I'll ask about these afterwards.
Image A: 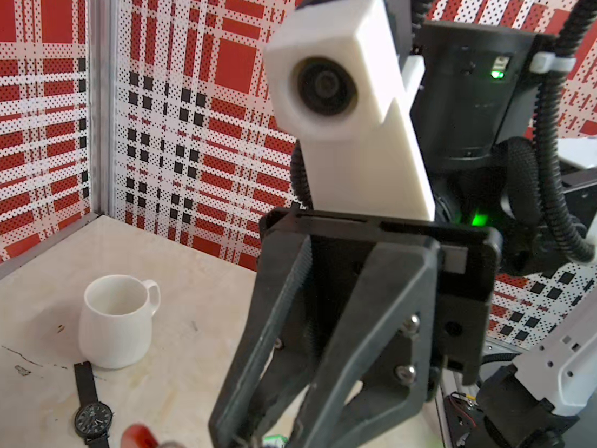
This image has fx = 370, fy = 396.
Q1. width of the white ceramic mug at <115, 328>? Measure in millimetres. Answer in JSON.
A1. {"value_mm": 90}

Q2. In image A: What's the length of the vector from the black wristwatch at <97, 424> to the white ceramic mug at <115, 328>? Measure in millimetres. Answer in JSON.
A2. {"value_mm": 103}

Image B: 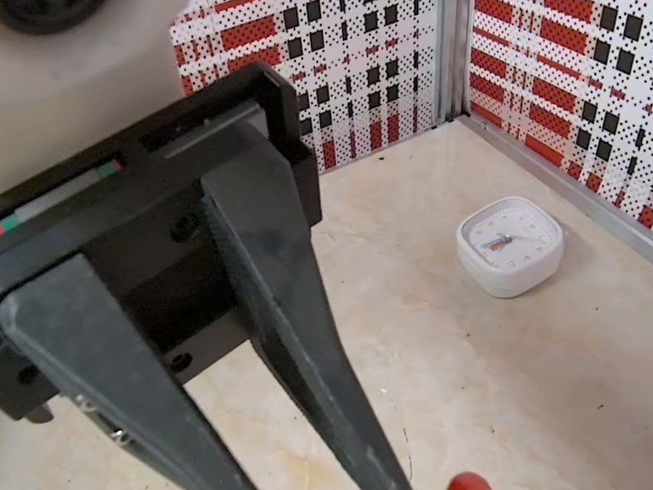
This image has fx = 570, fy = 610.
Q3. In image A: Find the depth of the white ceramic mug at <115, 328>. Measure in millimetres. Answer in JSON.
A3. {"value_mm": 451}

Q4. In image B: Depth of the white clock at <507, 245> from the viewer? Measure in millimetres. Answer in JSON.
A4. {"value_mm": 575}

